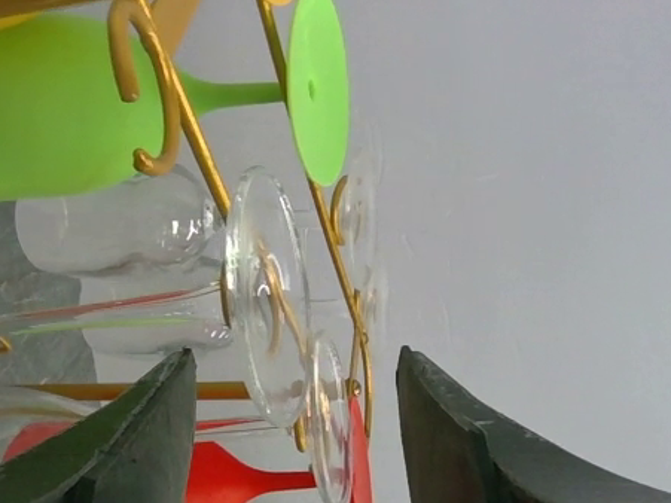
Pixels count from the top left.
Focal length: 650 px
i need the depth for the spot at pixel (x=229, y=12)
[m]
Seen from the camera, the spot at pixel (x=229, y=12) lies at a depth of 0.661 metres.
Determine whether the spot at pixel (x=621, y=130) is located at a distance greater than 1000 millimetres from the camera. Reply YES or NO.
NO
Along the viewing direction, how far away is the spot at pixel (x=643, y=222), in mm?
The camera is separated from the spot at pixel (x=643, y=222) by 630 millimetres.
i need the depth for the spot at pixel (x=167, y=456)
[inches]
The estimated depth of the spot at pixel (x=167, y=456) from the camera is 4.3 inches.
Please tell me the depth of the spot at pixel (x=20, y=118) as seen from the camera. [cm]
The spot at pixel (x=20, y=118) appears at a camera distance of 26.4 centimetres.
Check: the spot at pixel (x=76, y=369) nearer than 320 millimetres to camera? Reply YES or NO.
NO
